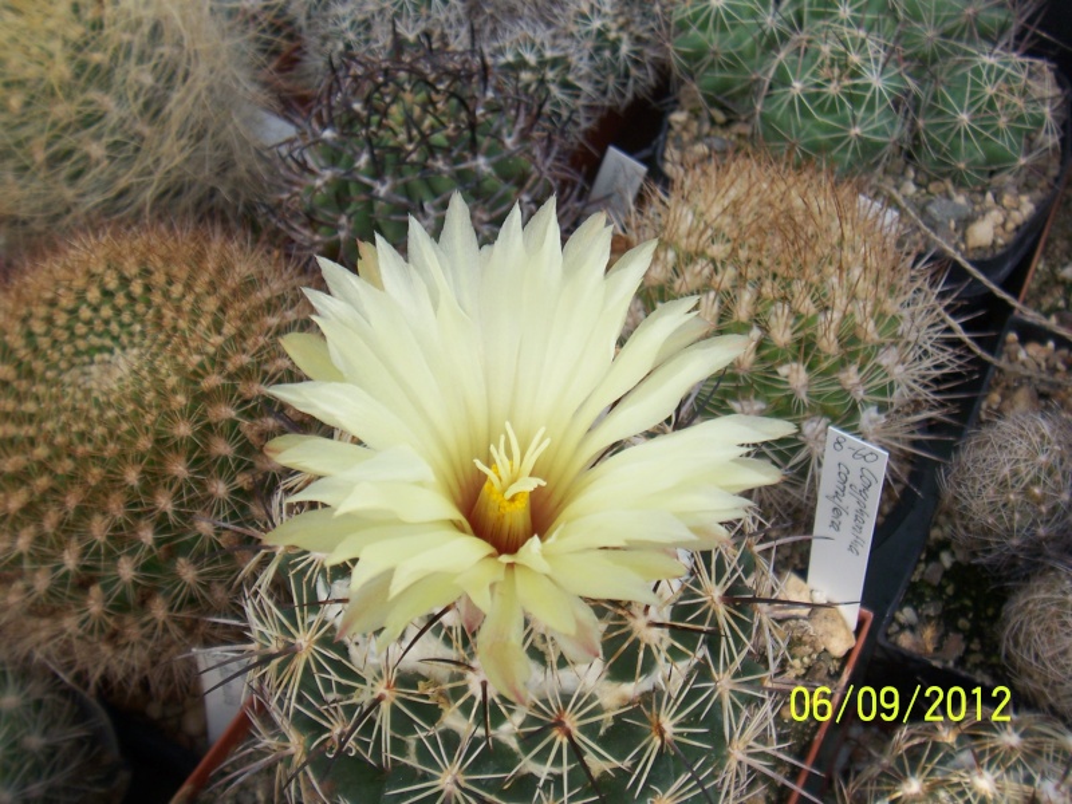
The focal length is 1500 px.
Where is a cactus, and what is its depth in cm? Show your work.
Position in the image: (801, 308)
Edges: (694, 164), (909, 464)
Span in pixels = sqrt((909 - 694)^2 + (464 - 164)^2) = 369 px
Real span ≈ 6.4 cm
Depth = focal length * real span / span in pixels = 1500 * 6.4 / 369 = 26.0 cm
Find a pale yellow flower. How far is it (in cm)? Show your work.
Position in the image: (508, 437)
Edges: (275, 389), (773, 481)
Span in pixels = sqrt((773 - 275)^2 + (481 - 389)^2) = 506 px
Real span ≈ 6.3 cm
Depth = focal length * real span / span in pixels = 1500 * 6.3 / 506 = 18.7 cm
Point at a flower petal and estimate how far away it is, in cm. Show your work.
Position in the image: (614, 572)
Edges: (552, 572), (684, 574)
Span in pixels = sqrt((684 - 552)^2 + (574 - 572)^2) = 132 px
Real span ≈ 1.5 cm
Depth = focal length * real span / span in pixels = 1500 * 1.5 / 132 = 17.0 cm
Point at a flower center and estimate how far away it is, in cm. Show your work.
Position in the image: (508, 493)
Edges: (496, 548), (512, 428)
Span in pixels = sqrt((512 - 496)^2 + (548 - 428)^2) = 121 px
Real span ≈ 1.5 cm
Depth = focal length * real span / span in pixels = 1500 * 1.5 / 121 = 18.6 cm
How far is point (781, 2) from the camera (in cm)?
34.1
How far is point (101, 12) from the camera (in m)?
0.290
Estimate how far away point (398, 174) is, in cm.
27.2
